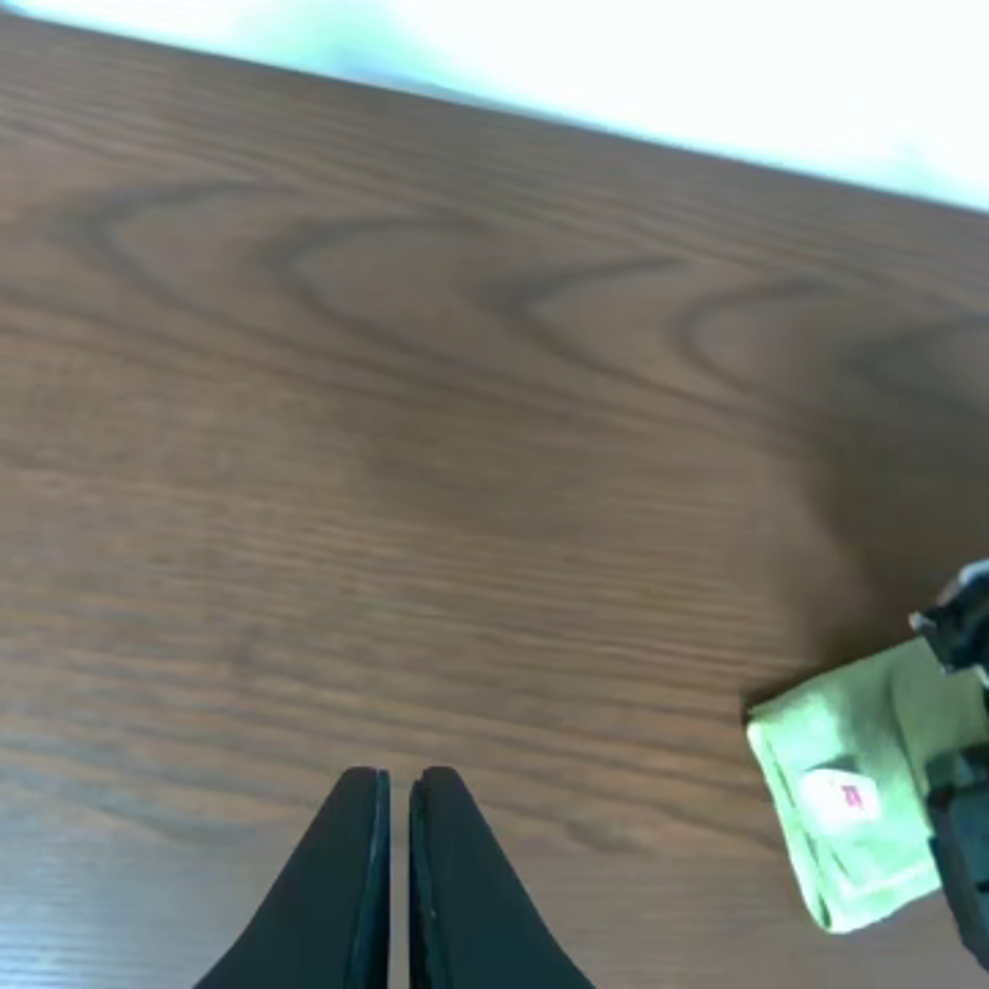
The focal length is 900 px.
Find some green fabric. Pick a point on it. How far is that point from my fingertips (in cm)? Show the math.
Where the fingertips would meet: pixel (385, 811), depth ≈ 9.5 cm
Green fabric: pixel (877, 715), depth ≈ 41.0 cm
Ahead = object depth - fingertip depth = 41.0 - 9.5 = 31.5 cm
Right of the fingertips ≈ 22.4 cm
Down from the fingertips ≈ 6.8 cm
Distance = √(ahead² + right² + down²) = √(31.5² + 22.4² + 6.8²) = 39.2 cm
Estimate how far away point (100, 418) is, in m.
0.378
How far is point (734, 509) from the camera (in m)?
0.437
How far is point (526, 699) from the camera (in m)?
0.393
